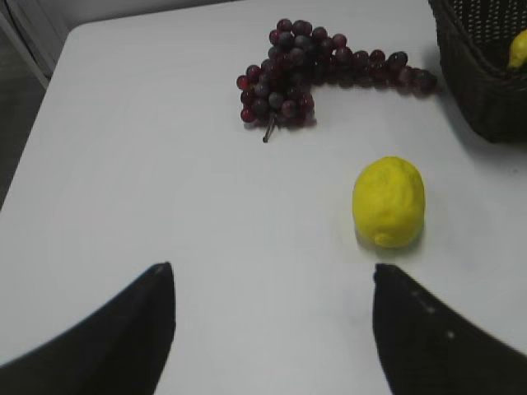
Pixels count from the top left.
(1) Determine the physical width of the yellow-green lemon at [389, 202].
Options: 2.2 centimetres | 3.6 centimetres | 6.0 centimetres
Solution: 6.0 centimetres
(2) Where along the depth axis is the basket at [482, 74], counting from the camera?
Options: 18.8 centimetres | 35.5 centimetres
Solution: 35.5 centimetres
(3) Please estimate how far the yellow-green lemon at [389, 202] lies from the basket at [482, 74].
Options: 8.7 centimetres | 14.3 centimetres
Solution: 14.3 centimetres
